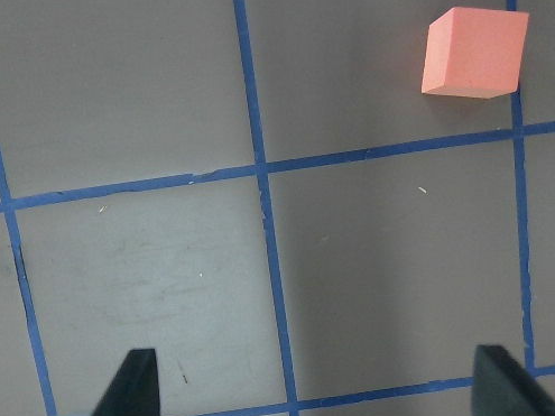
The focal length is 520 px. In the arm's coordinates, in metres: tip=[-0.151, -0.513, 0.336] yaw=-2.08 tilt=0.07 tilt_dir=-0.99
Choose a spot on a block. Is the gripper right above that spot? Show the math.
Block: at (475, 44)
Going straight down, the gripper lands at: (285, 220)
Offset right in the image ~ 0.151 m
Offset up in the image ~ 0.146 m
Image right, in the arm's axes = (cos(yaw), sin(yaw)) = (cos(-2.08), sin(-2.08)) = (-0.487, -0.873)
Image up, in the arm's axes = (-sin(yaw), cos(yaw)) = (0.873, -0.487)
Move = offset right * image right + offset up * image up = 0.151 * (-0.487, -0.873) + 0.146 * (0.873, -0.487) = (0.054, -0.203) m
Target = tip + move = (-0.151, -0.513) + (0.054, -0.203) = (-0.097, -0.716) m
Length of the move = sqrt(0.054**2 + (-0.203)**2) = 0.210 m
Lined up (within 0.02 m)? 0.210 >= 0.02, so no
